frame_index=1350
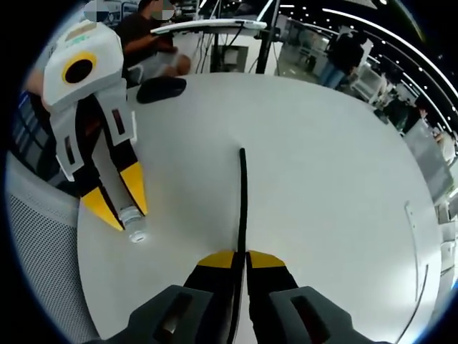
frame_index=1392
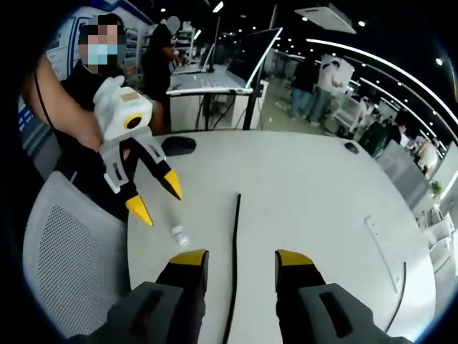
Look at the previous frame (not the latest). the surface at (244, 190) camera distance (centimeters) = 15.3
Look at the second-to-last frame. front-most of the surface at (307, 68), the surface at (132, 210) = surface at (132, 210)
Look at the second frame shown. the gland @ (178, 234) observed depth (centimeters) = 23.7
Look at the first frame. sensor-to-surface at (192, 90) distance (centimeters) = 25.2
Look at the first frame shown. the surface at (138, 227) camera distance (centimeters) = 12.0
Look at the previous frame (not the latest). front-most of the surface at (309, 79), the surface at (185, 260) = surface at (185, 260)
